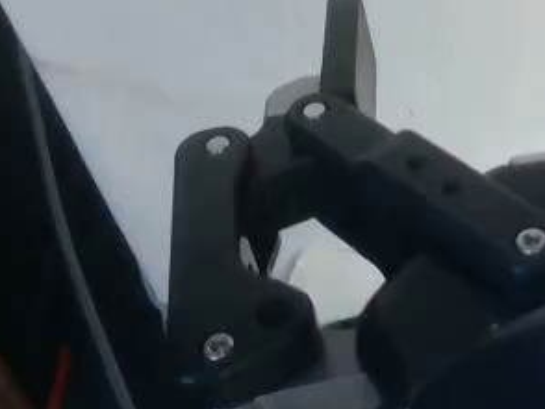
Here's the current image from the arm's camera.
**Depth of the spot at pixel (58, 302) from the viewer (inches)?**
approximately 52 inches

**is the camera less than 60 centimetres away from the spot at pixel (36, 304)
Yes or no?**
no

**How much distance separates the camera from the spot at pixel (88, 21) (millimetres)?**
approximately 724 millimetres

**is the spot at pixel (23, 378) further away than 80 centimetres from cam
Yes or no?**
yes

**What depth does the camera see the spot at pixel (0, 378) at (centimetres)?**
approximately 114 centimetres

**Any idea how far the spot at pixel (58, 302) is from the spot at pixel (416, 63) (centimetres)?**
approximately 73 centimetres

